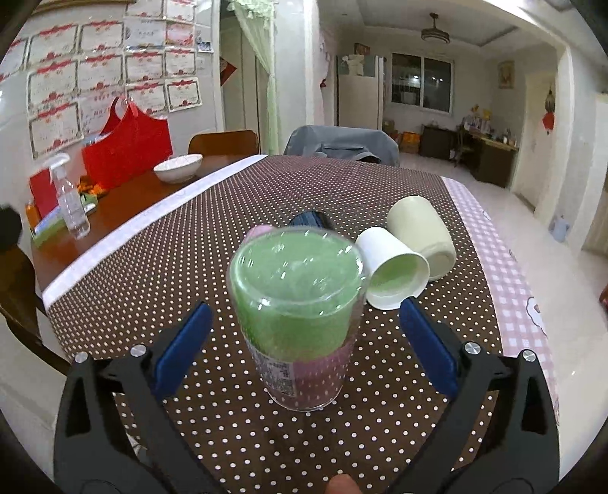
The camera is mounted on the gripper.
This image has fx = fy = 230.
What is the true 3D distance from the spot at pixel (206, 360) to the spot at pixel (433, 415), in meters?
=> around 0.211 meters
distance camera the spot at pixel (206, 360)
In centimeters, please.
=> around 18.7 centimeters
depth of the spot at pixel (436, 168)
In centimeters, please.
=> around 329.4 centimeters
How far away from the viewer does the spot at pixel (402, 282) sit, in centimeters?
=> around 24.1 centimeters
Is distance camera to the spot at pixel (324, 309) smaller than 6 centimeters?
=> no
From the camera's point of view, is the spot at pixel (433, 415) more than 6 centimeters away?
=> yes
